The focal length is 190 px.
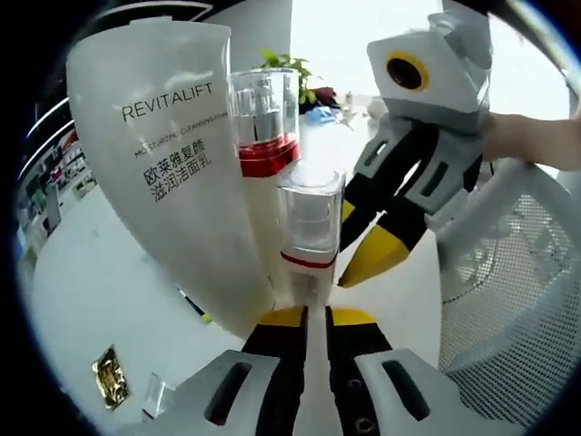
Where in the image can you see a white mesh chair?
(517, 272)

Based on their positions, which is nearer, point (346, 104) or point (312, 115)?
point (312, 115)

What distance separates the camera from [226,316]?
0.080 meters

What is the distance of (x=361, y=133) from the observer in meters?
0.599

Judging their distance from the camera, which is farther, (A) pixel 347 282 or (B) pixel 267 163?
(A) pixel 347 282

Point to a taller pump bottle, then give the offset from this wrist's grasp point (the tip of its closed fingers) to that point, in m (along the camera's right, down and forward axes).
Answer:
(265, 127), offset (-0.017, -0.093, -0.047)

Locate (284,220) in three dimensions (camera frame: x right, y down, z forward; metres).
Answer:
(-0.011, -0.001, 0.081)

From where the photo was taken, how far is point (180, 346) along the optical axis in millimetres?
113

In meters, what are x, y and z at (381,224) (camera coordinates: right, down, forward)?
(0.041, 0.001, 0.105)

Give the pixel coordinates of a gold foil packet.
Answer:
[109,376]

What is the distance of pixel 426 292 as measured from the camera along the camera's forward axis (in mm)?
159

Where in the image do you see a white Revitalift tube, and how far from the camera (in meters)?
[172, 154], 0.038 meters

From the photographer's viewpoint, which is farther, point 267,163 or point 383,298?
point 383,298

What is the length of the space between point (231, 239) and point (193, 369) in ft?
0.439

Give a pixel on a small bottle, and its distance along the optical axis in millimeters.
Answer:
(309, 238), 82 millimeters

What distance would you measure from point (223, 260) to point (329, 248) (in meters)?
0.046

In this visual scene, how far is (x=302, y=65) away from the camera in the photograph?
2.269ft

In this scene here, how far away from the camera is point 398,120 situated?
0.390ft

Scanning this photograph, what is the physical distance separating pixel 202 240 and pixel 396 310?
0.163 metres

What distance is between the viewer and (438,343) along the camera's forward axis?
0.381 feet

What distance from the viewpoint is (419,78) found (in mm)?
69

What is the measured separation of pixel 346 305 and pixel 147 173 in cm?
16.5
